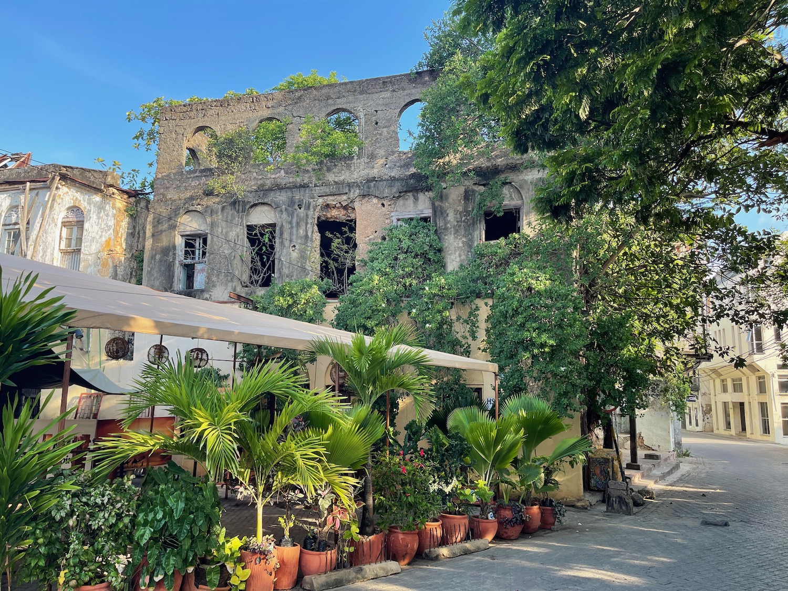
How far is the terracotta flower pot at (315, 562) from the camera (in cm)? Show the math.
Edge pixels: (299, 562), (336, 562)
True span ≈ 36.6 cm
Span in pixels = 336 − 299 = 37 px
Focal length ≈ 560 px
Distance from the camera = focal length × true span ÷ span in pixels = 560 × 36.6 ÷ 37 = 553.9 cm
